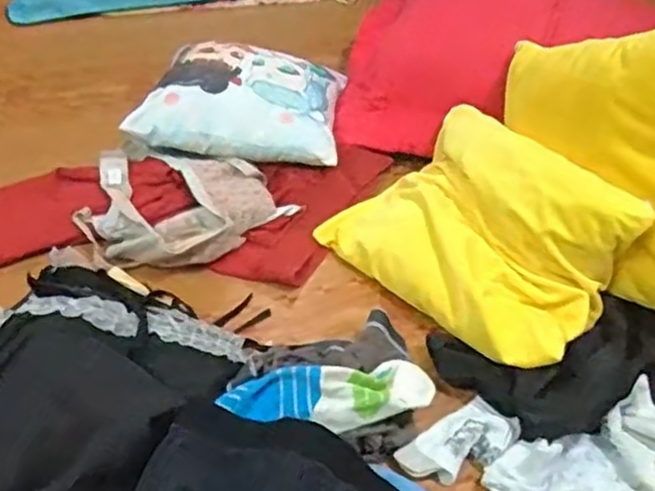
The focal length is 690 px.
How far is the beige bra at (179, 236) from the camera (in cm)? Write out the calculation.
Edge pixels: (75, 212), (297, 212)
Actual size ≈ 30.0 cm
Size in the image = 297 − 75 = 222 px
Distance from the camera = focal length × actual size / size in the image = 690 × 30.0 / 222 = 93.2 cm
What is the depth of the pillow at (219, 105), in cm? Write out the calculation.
Edge pixels: (119, 126), (336, 152)
Actual size ≈ 33.0 cm
Size in the image = √((336 − 119)² + (152 − 126)²) = 219 px
Distance from the camera = focal length × actual size / size in the image = 690 × 33.0 / 219 = 104.0 cm
